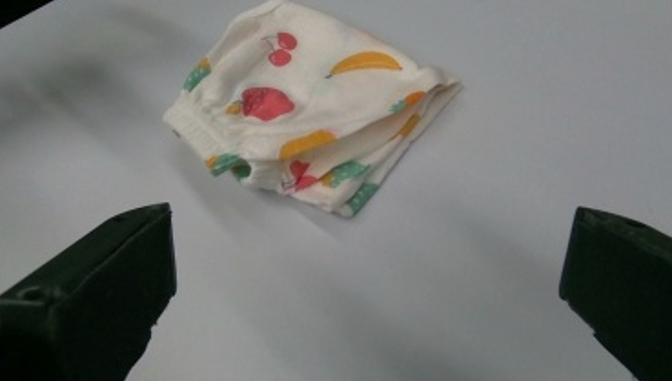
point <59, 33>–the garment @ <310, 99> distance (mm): 334
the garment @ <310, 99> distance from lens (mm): 247
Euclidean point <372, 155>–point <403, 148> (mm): 19
